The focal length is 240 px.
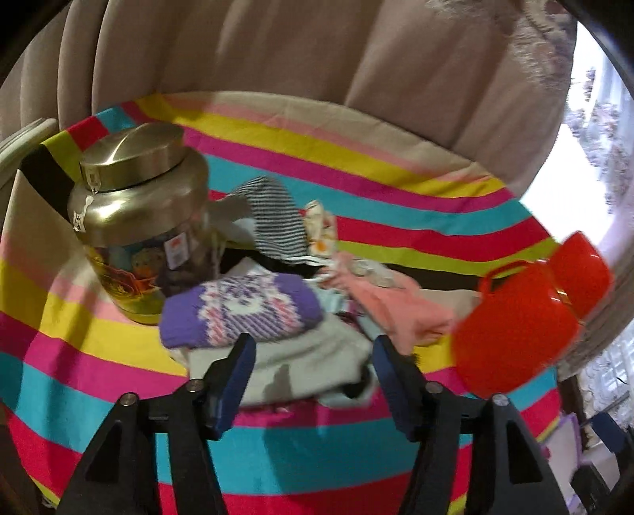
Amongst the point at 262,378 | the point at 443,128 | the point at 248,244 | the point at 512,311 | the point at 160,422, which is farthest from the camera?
the point at 443,128

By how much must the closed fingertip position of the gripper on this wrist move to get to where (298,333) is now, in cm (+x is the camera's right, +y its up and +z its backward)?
(-1.0, -1.1, -4.7)

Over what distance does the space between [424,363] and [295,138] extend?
41.2 centimetres

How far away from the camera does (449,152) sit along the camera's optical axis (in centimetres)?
44.4

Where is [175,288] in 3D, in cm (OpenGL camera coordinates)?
(-12.1, -1.4, -19.0)

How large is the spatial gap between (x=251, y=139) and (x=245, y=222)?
8.17 inches

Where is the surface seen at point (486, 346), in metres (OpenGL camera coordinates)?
(0.195, -0.084, -0.214)

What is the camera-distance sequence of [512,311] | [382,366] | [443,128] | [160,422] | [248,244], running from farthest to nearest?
1. [443,128]
2. [248,244]
3. [512,311]
4. [382,366]
5. [160,422]

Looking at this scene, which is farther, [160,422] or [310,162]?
[310,162]

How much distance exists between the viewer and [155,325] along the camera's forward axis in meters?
0.206

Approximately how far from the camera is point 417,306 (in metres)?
0.225

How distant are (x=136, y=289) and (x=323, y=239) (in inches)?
9.20

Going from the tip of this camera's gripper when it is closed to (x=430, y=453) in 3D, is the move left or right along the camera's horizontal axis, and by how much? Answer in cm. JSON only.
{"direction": "right", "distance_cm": 3.2}

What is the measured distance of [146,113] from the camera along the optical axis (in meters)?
0.285

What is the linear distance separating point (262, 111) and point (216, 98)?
0.290 feet

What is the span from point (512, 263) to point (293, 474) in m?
0.350

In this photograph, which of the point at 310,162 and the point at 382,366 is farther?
the point at 310,162

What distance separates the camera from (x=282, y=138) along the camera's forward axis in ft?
1.278

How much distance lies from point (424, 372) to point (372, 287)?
121 millimetres

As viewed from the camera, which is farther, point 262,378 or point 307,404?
point 307,404

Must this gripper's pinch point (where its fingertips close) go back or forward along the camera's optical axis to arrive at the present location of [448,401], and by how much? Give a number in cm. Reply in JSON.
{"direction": "back", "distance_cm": 6.7}

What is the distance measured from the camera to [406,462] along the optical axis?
0.170 meters

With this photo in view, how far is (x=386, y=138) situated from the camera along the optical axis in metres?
0.417

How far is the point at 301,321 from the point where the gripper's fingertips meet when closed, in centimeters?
4.8

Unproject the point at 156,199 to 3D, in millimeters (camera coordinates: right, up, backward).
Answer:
(-104, 49, -133)

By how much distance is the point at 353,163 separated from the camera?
17.09 inches

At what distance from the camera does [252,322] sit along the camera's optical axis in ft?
0.540
